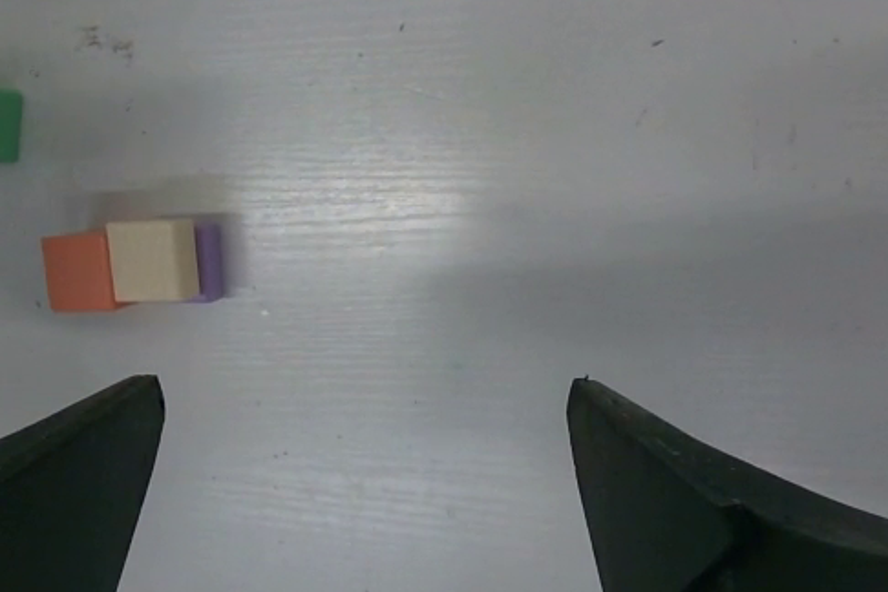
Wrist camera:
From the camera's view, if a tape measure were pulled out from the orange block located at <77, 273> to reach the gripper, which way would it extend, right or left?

Right

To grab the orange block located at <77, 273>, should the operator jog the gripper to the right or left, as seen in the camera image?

Left

